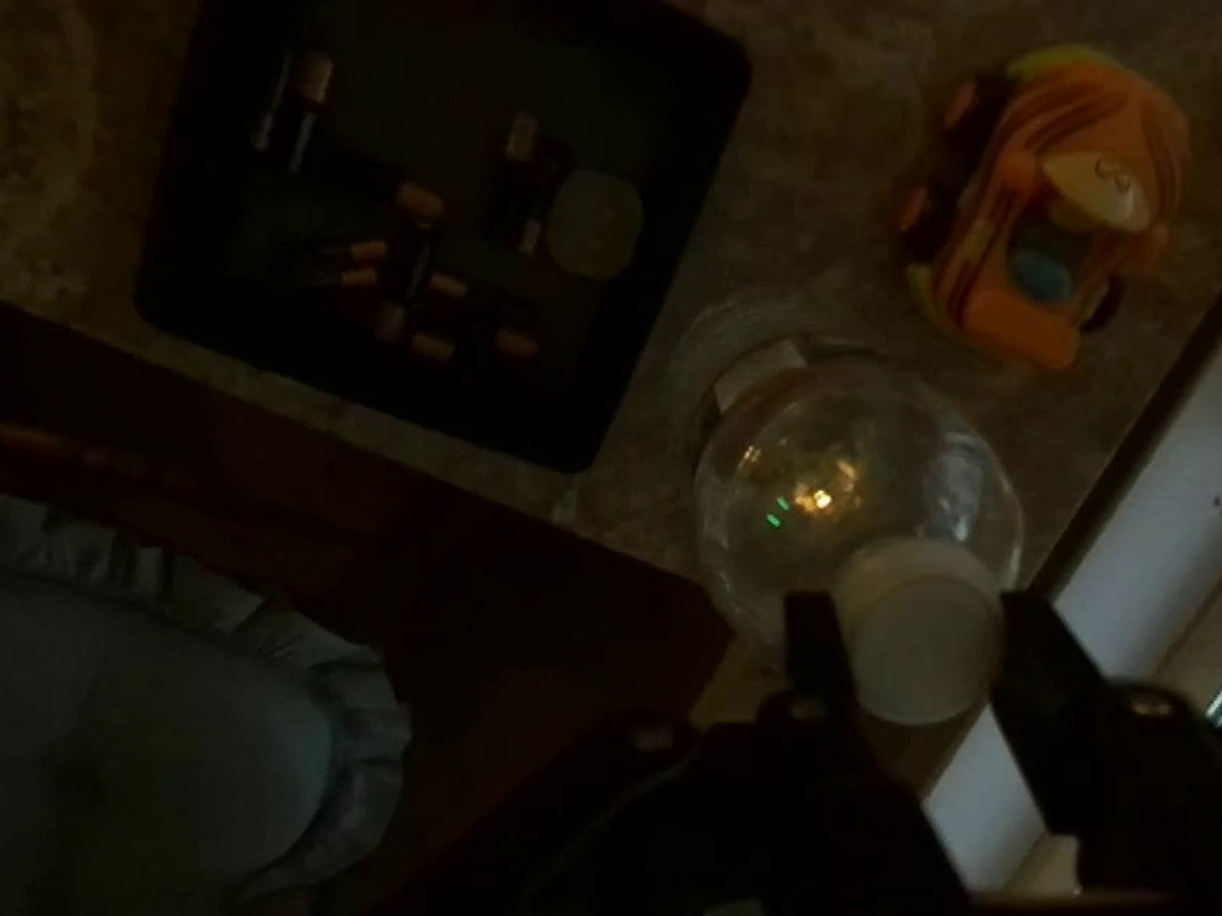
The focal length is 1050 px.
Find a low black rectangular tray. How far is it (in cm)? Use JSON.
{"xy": [410, 71], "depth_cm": 38.7}
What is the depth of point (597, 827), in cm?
10.3
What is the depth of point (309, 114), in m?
0.382
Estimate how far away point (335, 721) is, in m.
0.634
